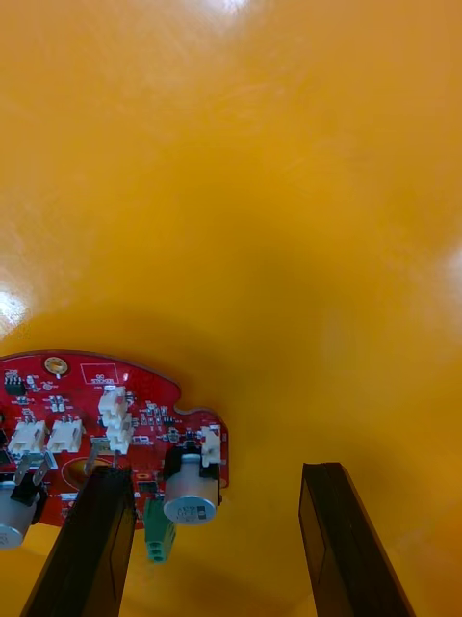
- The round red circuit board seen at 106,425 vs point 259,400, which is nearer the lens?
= round red circuit board seen at 106,425
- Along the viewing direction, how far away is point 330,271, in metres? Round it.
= 0.11
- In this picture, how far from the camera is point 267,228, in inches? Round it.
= 4
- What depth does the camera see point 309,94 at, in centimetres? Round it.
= 9
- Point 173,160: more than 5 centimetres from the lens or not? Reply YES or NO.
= YES.
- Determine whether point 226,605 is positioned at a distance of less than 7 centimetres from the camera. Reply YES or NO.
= NO.
